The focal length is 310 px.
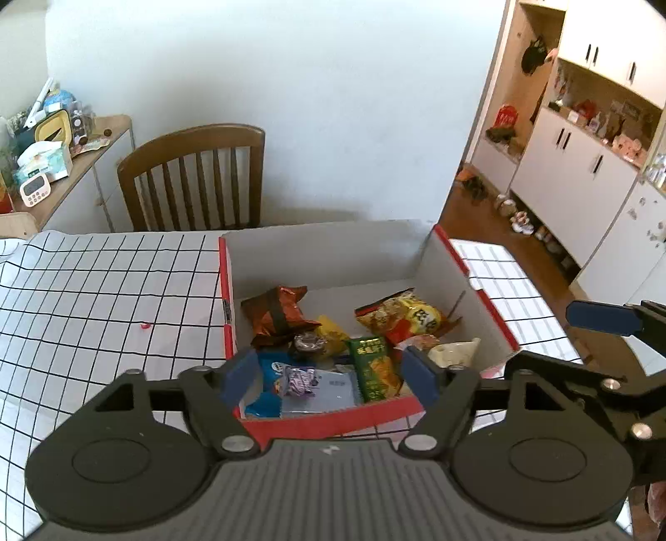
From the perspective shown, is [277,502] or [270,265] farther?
[270,265]

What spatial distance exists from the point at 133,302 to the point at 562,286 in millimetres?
2361

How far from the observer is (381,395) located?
0.996 ft

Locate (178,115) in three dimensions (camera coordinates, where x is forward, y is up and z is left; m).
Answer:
(0.855, 0.544, 0.507)

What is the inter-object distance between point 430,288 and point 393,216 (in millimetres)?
962

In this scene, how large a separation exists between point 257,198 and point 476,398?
100.2 centimetres

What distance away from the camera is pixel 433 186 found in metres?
1.245

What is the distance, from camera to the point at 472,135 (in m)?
2.552

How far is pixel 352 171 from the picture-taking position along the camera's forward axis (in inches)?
44.93

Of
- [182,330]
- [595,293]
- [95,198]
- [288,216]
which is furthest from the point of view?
[595,293]

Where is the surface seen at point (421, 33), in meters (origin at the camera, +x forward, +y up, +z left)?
(0.765, 0.808, -0.307)

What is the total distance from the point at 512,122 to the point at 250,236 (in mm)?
3100

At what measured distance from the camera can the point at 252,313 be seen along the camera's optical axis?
352mm

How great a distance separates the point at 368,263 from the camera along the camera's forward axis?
422mm

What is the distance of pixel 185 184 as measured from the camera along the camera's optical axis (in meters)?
0.842

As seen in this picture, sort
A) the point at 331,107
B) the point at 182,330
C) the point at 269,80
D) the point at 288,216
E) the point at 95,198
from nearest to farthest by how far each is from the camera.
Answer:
1. the point at 182,330
2. the point at 95,198
3. the point at 269,80
4. the point at 331,107
5. the point at 288,216

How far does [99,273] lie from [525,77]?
3.288 meters

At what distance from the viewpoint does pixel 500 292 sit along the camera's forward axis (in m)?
0.482

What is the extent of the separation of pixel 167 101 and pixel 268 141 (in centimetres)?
38.8

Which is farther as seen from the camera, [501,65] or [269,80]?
[501,65]

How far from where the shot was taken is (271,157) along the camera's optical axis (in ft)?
3.444

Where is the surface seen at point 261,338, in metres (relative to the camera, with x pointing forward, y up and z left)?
(0.315, -0.064, 0.071)
